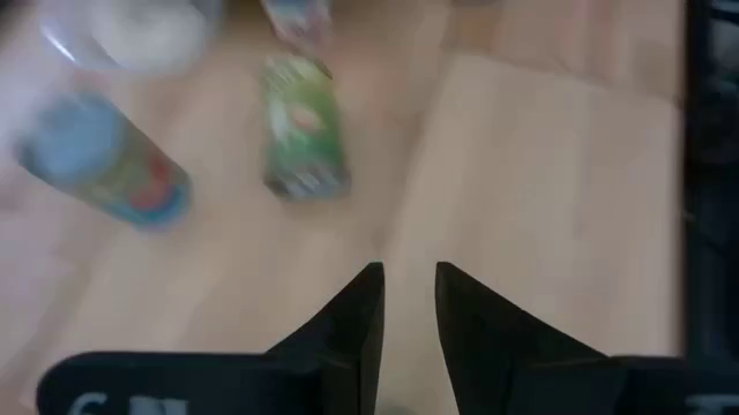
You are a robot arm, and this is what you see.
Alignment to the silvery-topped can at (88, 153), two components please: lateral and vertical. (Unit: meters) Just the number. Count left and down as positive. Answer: (0.196, -0.009)
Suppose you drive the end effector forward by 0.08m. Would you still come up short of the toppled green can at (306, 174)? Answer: Yes.
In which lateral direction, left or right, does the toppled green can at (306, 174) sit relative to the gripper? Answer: left
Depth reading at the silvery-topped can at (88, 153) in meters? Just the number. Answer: 0.241
